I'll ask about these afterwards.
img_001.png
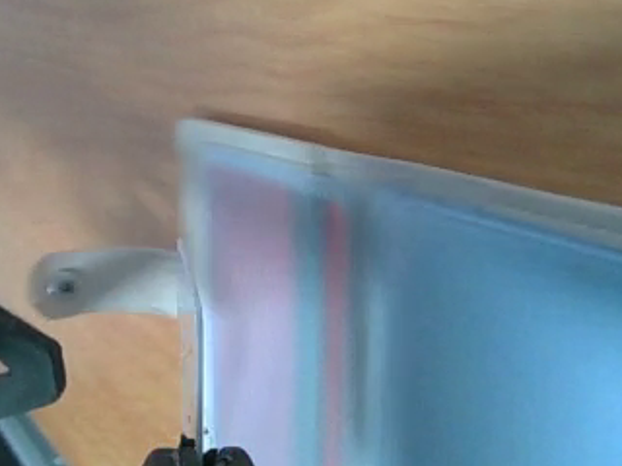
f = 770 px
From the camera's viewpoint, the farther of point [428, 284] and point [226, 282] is point [226, 282].
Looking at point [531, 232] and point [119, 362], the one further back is point [119, 362].
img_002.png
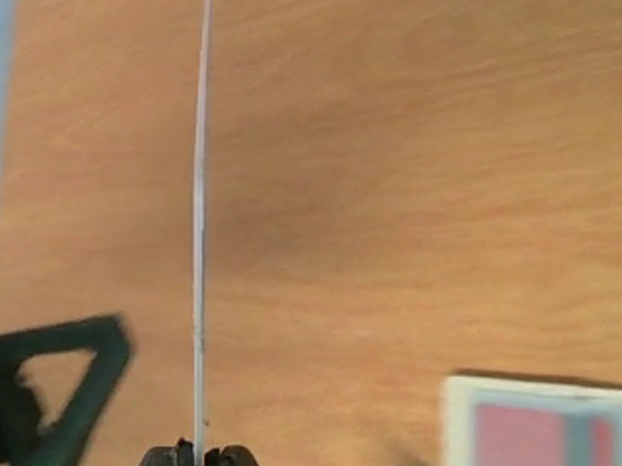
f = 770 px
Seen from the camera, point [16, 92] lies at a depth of 0.684 metres.
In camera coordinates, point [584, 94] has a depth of 0.310 metres.
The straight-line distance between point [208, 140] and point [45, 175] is 0.222 metres.
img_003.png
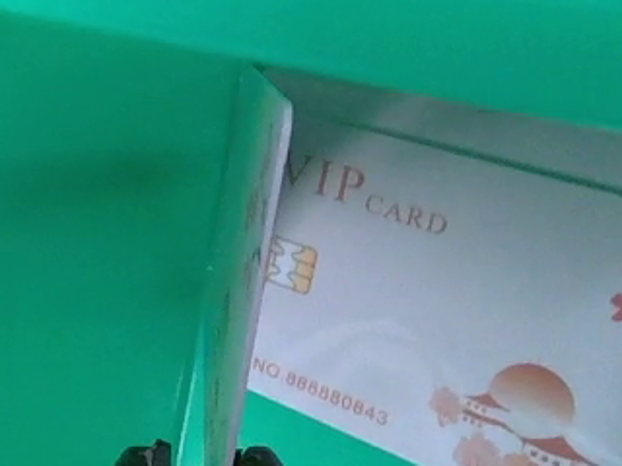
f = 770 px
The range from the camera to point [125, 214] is 0.127 metres.
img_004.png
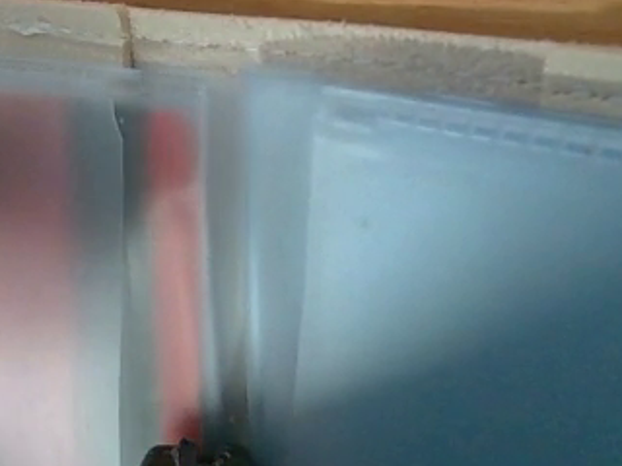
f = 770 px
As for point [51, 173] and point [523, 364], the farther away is point [51, 173].
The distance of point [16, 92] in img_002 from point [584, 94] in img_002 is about 0.538 metres.
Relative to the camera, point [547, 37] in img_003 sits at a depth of 0.060 metres.
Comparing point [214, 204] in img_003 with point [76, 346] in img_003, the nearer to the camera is point [76, 346] in img_003.
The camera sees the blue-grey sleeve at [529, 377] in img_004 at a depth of 0.064 metres.
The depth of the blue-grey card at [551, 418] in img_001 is 0.124 metres.
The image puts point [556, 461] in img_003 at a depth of 0.129 metres.
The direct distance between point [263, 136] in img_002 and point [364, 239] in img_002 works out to 0.097 metres.
